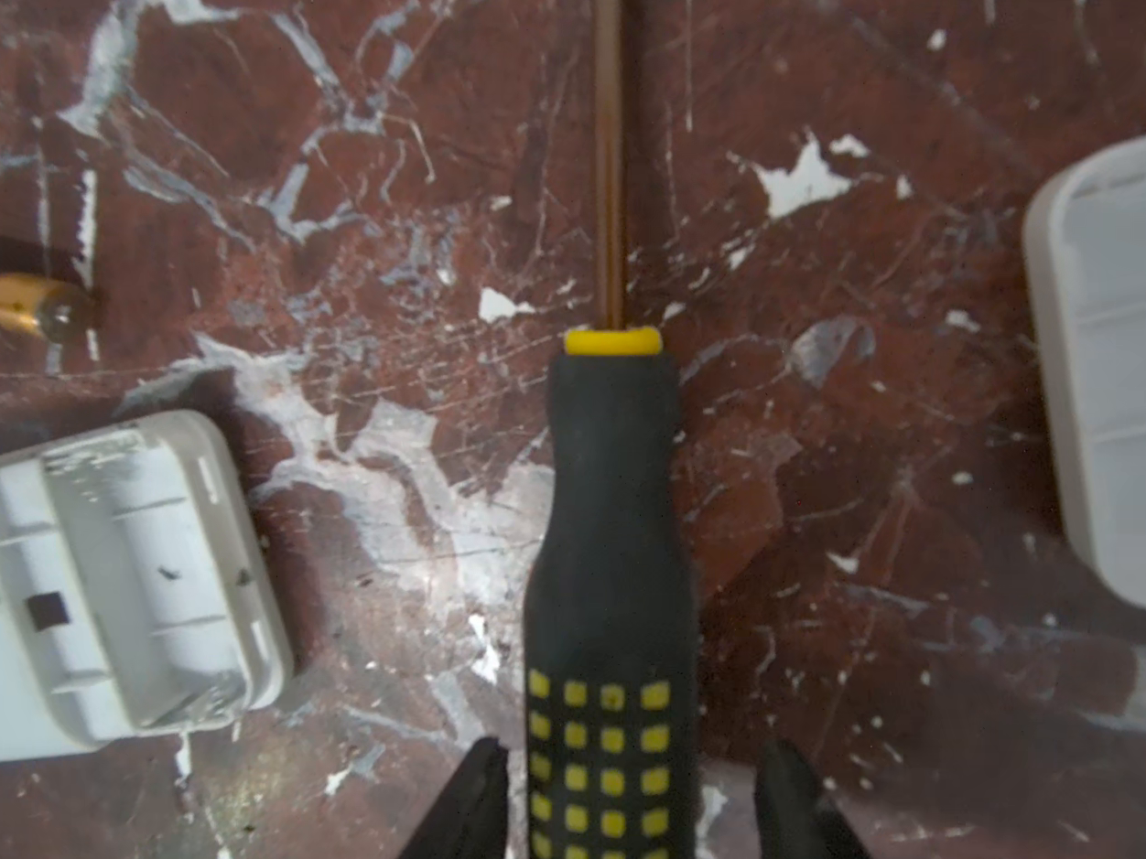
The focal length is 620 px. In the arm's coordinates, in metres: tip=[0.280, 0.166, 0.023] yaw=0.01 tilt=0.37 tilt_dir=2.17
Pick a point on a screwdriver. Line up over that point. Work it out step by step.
Screwdriver: at (607, 590)
Spot straight below the gripper: (617, 768)
Gap right in the image ≈ 0.000 m
Gap up in the image ≈ 0.030 m
Image right, in the arm's axes = (cos(yaw), sin(yaw)) = (cos(0.01), sin(0.01)) = (1.000, 0.010)
Image up, in the arm's axes = (-sin(yaw), cos(yaw)) = (-0.010, 1.000)
Move = gap right × image right + gap up × image up = 0.000 × (1.000, 0.010) + 0.030 × (-0.010, 1.000) = (0.000, 0.030) m
Goal = tip + move = (0.280, 0.166) + (0.000, 0.030) = (0.280, 0.196) m
Distance to move = √(0.000² + 0.030²) = 0.030 m
Lined up before moving (within 0.02 m)? 0.030 ≥ 0.02, so no
